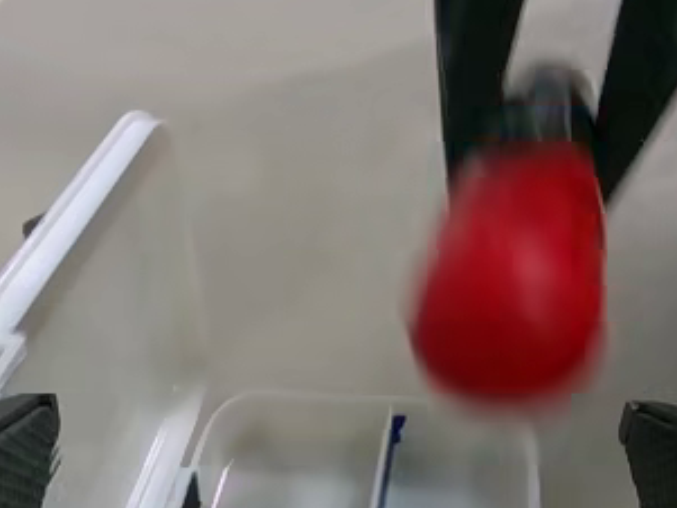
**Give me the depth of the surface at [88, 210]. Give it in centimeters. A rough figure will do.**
19 cm

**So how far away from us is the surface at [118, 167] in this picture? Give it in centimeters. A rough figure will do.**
20 cm

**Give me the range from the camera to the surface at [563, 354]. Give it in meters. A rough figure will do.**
0.09 m

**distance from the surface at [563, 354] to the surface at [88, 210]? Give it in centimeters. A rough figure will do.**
13 cm

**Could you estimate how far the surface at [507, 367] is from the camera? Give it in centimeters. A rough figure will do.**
9 cm

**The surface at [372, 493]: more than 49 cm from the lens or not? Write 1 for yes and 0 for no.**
0

